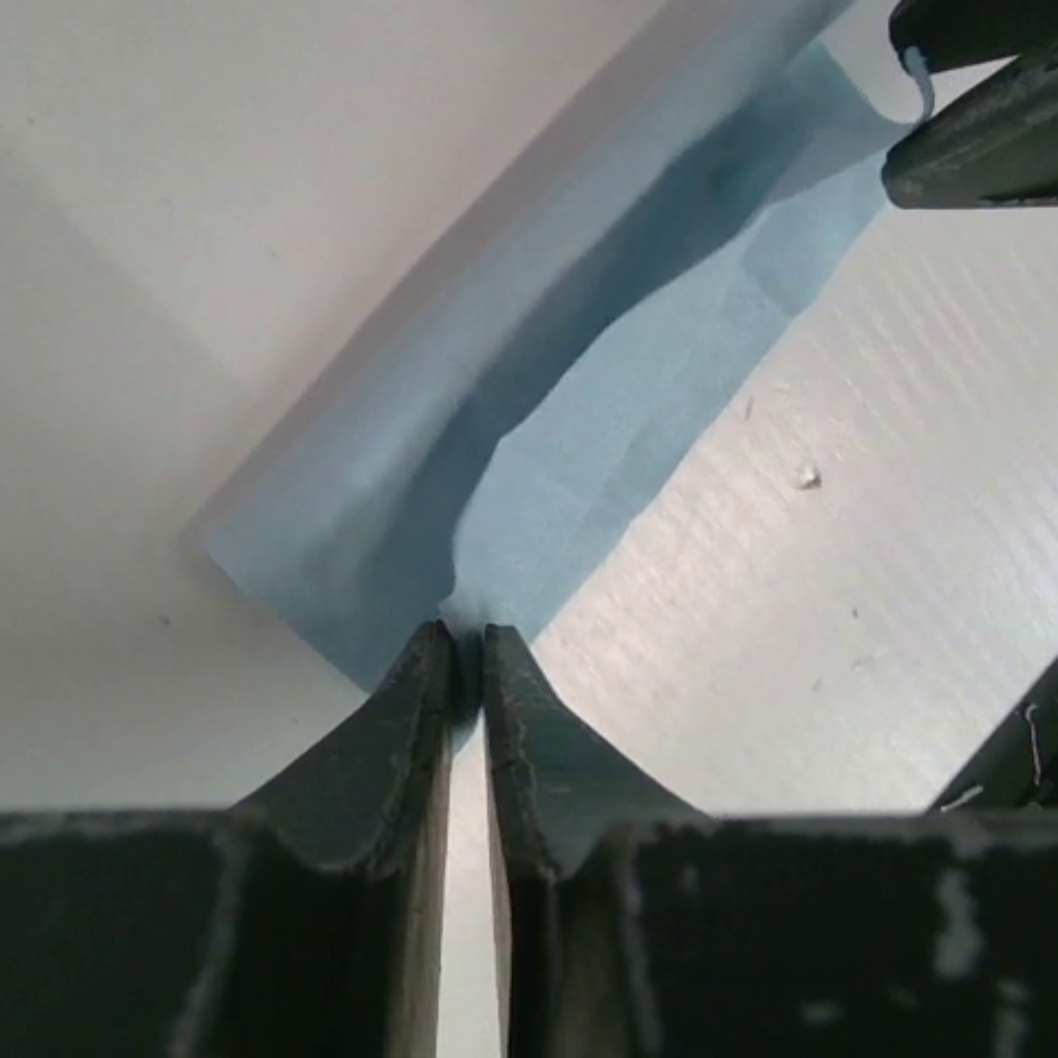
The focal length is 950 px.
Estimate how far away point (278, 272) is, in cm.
15.0
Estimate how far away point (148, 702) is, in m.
0.151
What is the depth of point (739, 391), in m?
0.174
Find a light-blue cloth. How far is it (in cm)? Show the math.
Location: (455, 494)
Edge pixels: (310, 643), (855, 91)
Size in the image = √((855 − 310)² + (643 − 91)²) = 776 px
Physical size ≈ 14.0 cm
Depth = focal length × physical size / size in the image = 950 × 14.0 / 776 = 17.1 cm
